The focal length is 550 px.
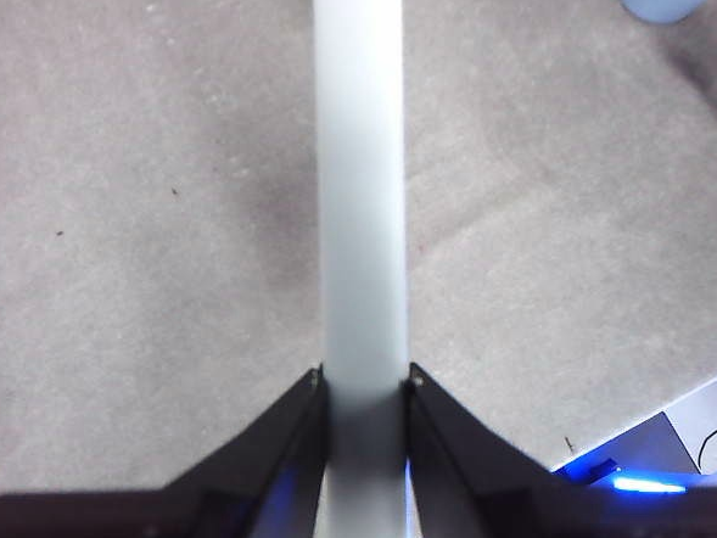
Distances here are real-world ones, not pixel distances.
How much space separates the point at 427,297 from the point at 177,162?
0.601ft

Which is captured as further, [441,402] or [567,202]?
[567,202]

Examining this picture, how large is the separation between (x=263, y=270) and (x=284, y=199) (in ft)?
0.160

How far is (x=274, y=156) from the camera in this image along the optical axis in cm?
36.2

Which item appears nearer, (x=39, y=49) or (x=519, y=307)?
(x=519, y=307)

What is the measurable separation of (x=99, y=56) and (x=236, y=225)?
0.156 metres

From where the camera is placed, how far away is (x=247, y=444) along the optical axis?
92 mm

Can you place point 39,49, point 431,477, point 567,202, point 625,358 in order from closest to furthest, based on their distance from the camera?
1. point 431,477
2. point 625,358
3. point 567,202
4. point 39,49

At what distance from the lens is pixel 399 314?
0.115 meters

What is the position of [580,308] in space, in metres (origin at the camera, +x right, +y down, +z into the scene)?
(0.133, 0.024, 0.332)

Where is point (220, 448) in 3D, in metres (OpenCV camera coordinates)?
(-0.023, 0.030, 0.091)

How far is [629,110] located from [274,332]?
0.889 feet

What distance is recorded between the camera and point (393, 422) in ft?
0.378

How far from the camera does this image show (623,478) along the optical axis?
0.866 meters

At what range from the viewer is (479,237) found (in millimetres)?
342

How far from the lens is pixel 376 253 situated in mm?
114

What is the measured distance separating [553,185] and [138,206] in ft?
0.863

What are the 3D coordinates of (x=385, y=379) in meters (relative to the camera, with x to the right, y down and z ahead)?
(0.006, 0.023, 0.114)

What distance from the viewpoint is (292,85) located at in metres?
0.375

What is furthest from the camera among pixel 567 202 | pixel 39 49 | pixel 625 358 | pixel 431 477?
pixel 39 49

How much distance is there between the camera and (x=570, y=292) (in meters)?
0.334

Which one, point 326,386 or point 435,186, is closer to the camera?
point 326,386
